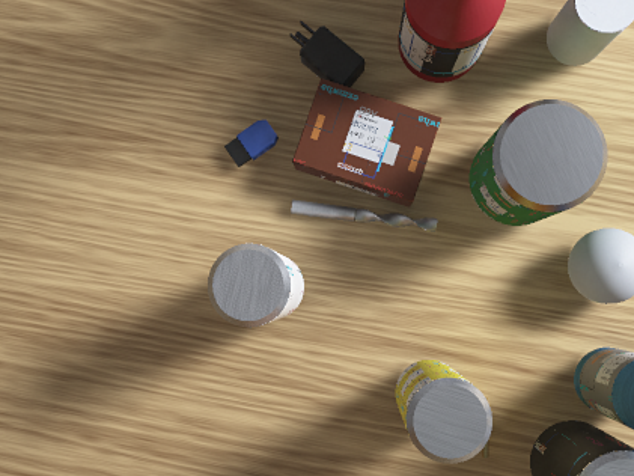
Q1. Which is farther away in this picture, the bottle at (451, 11) or the spot at pixel (234, 445)?
A1. spot at pixel (234, 445)

Q2. what is distance between the ball at (609, 265) and the bottle at (451, 11)
I need it in mm. A rough figure will do. Just the number.
A2. 210

Q3. How do the spot at pixel (270, 252) and the spot at pixel (359, 131) compare, which is closer to the camera?
A3. spot at pixel (270, 252)

Q4. Under 240 mm from the camera, the ball at (609, 265)? Return a boolean.
A4. False

Q5. What distance separates the spot at pixel (601, 451) from the camera, in mm? A rough figure will do. Just the number.
A5. 480

Q6. How much distance separates the camera from the spot at pixel (381, 119), in mm? A rough figure will do. Just the number.
A6. 575

Q7. Need to know the nearer one: the spot at pixel (538, 189) or the spot at pixel (560, 38).
A7. spot at pixel (538, 189)

Q8. Straight-line distance, the spot at pixel (538, 189) to the spot at pixel (601, 451), in mm? A rough figure will do. Just the number.
A8. 172

